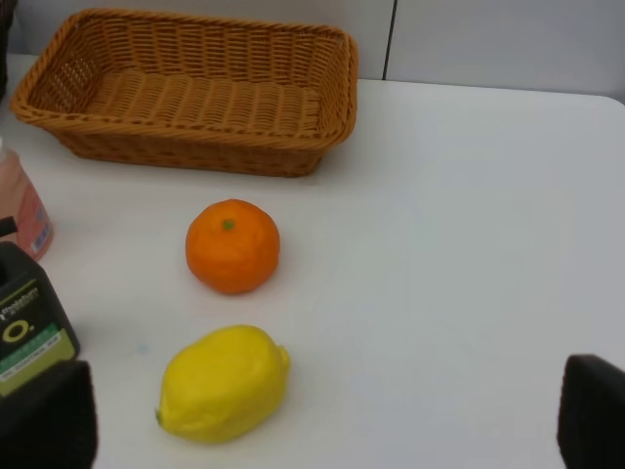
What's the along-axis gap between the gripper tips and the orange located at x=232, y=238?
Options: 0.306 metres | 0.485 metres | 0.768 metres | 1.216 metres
0.306 metres
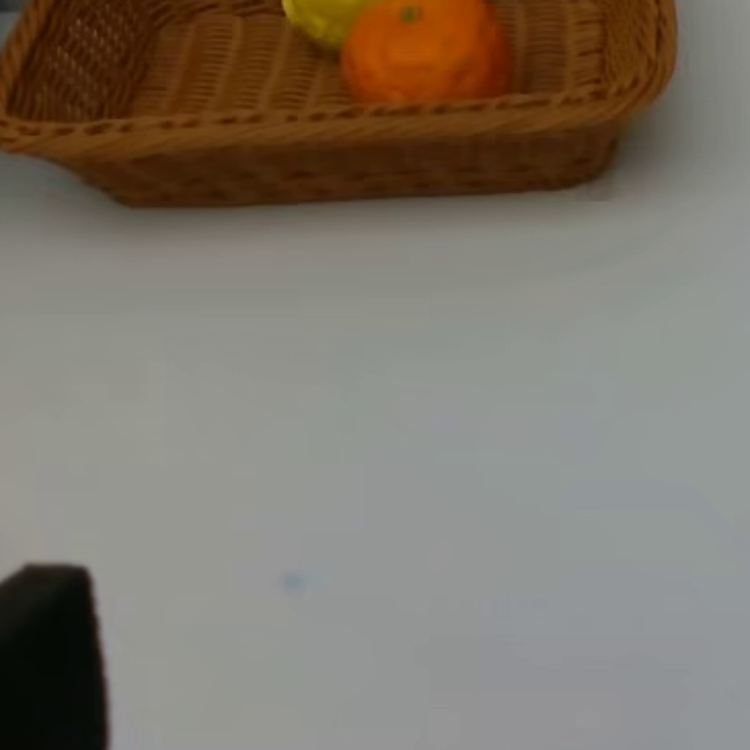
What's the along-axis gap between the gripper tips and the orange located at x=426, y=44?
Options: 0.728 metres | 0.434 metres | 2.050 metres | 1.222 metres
0.434 metres
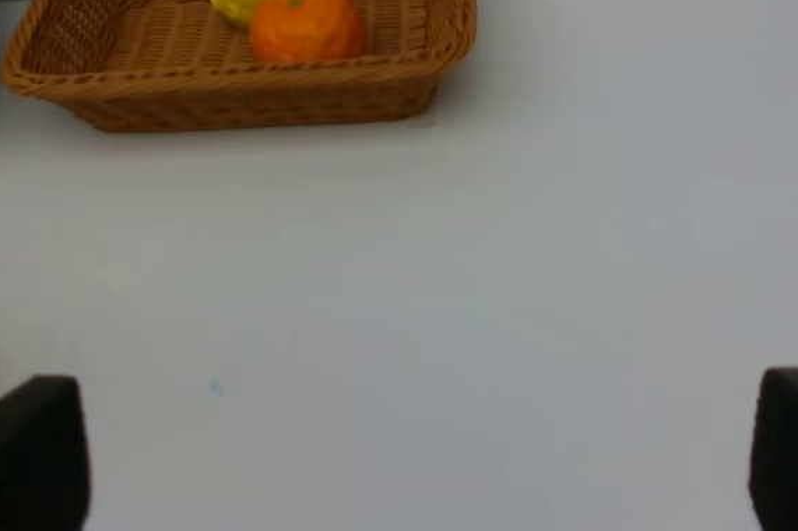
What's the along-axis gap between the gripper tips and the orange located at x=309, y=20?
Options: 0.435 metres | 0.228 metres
0.435 metres
